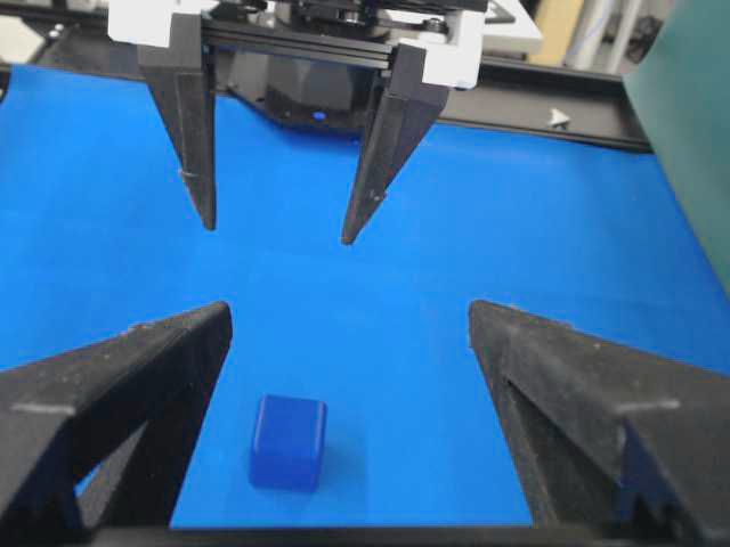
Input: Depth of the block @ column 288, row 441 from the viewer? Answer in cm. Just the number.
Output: 40.5
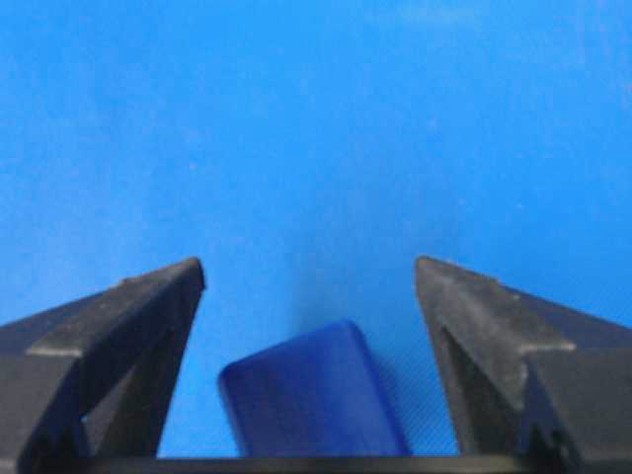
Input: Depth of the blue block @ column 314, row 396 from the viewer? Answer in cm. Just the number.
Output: 14.9
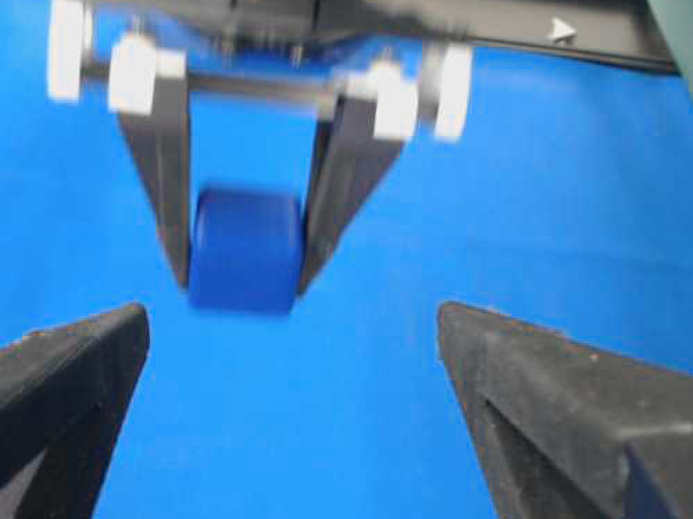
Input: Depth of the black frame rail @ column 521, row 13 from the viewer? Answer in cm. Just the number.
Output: 83.9
